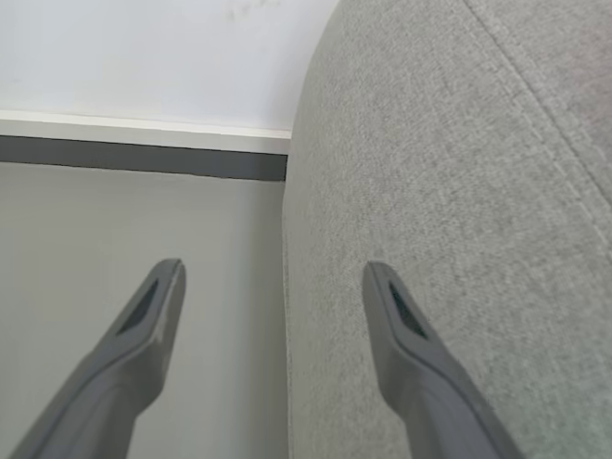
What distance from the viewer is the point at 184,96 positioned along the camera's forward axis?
0.485m

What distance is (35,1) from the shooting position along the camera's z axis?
40.1cm

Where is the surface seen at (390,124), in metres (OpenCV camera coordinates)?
(0.030, -0.037, 0.165)

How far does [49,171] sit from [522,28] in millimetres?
531

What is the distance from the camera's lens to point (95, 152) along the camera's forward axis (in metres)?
0.523

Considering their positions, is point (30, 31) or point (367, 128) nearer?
point (367, 128)

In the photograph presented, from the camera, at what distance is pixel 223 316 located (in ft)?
1.417

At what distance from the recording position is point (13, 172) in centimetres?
50.9

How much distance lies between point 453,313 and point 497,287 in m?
0.012

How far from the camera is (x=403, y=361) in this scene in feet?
0.258

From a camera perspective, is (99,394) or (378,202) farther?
(378,202)

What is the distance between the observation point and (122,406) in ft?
0.238

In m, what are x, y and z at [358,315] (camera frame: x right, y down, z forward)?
(0.016, 0.028, 0.147)

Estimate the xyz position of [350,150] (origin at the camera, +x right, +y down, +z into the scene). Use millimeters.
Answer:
(17, -32, 186)

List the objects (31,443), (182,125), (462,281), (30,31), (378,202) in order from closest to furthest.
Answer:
(31,443)
(462,281)
(378,202)
(30,31)
(182,125)

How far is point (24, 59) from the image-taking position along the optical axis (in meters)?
0.440

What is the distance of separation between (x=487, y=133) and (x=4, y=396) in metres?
0.405

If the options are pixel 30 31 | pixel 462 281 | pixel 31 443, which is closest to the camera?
pixel 31 443

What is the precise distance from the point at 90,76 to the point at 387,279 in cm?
46.9

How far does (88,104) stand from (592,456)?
1.730 feet

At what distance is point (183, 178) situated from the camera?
548 millimetres

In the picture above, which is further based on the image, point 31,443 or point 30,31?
point 30,31
